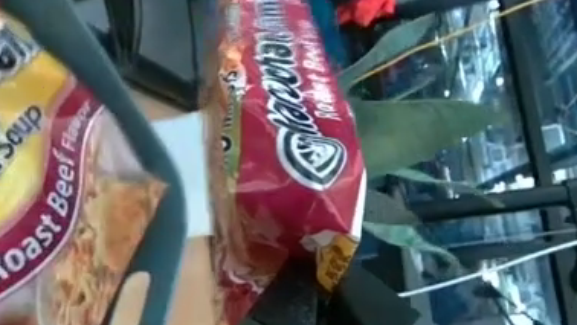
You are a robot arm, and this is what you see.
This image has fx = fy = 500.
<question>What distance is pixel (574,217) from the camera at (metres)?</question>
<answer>approximately 1.021 metres</answer>
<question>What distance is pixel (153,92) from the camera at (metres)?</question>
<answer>approximately 0.401 metres</answer>
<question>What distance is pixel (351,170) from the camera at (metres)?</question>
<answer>approximately 0.099 metres</answer>
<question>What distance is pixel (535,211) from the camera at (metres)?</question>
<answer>approximately 1.033 metres</answer>
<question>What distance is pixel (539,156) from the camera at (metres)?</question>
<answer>approximately 2.948 metres</answer>
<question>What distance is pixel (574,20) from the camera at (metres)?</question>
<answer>approximately 2.905 metres</answer>
